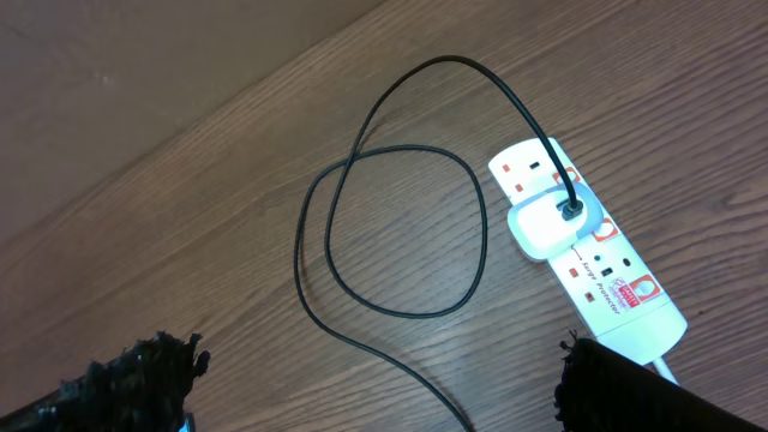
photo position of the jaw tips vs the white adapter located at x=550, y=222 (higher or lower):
lower
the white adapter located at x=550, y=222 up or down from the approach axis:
down
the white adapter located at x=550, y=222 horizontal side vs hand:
right
